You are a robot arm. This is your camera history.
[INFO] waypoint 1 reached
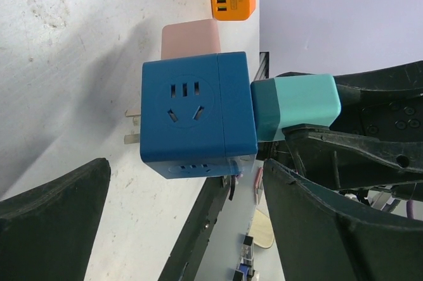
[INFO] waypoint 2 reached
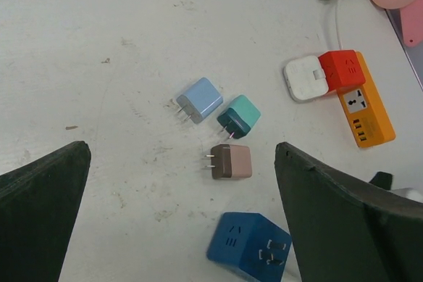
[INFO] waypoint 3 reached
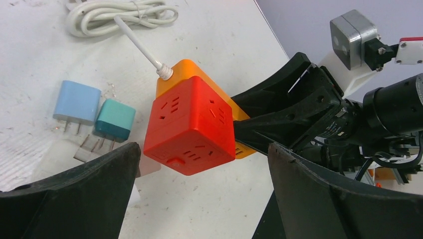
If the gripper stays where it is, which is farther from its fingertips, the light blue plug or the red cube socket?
the light blue plug

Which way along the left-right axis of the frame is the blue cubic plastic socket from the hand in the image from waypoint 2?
right

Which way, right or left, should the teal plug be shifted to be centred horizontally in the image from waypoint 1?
left

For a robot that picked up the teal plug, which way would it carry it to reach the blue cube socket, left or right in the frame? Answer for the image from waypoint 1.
left

